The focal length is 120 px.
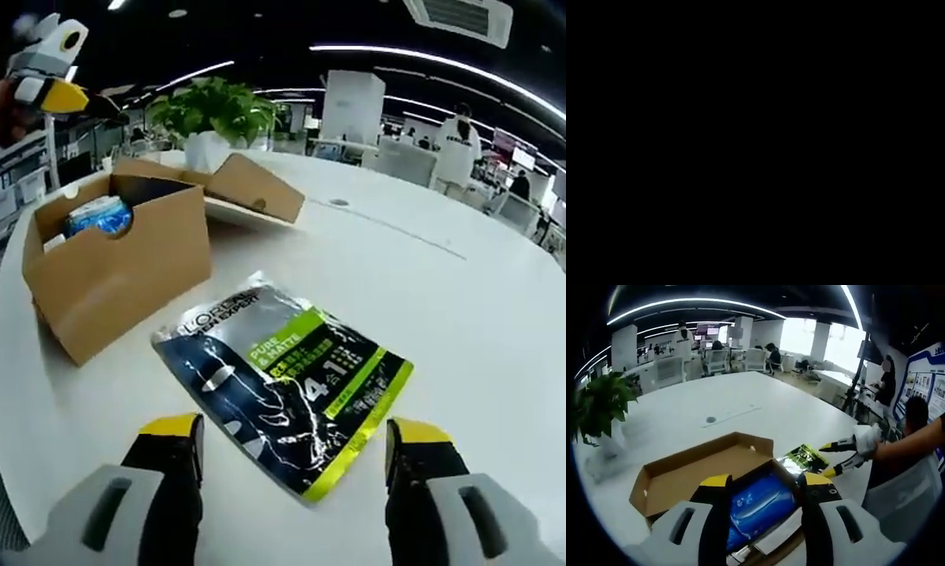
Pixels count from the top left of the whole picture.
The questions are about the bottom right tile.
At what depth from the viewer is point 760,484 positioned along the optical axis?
228mm

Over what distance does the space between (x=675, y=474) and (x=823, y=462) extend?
42.7 centimetres

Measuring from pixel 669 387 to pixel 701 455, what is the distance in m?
0.74

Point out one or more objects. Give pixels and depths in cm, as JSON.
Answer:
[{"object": "blue wrapped pack", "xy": [758, 504], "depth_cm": 18.7}, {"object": "open shoe box", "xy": [687, 475], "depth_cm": 23.4}, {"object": "pouch", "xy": [804, 458], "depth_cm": 36.4}]

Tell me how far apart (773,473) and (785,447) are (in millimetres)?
162

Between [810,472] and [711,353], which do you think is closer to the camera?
[810,472]

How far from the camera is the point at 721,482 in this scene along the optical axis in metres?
0.09

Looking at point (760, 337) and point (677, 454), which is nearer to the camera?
point (677, 454)

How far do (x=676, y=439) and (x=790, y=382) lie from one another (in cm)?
352.2

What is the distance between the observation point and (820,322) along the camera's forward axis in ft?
10.98

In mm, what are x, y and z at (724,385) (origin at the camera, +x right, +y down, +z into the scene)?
(-259, -242, 780)

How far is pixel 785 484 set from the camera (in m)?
0.23

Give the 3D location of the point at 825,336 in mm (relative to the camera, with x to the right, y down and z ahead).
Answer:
(2394, -3225, 3503)

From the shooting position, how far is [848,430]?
528mm

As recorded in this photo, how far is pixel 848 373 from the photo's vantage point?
3451mm

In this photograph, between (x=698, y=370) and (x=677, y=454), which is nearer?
(x=677, y=454)

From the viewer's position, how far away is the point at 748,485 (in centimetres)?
22.4

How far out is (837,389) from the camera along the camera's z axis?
7.766ft
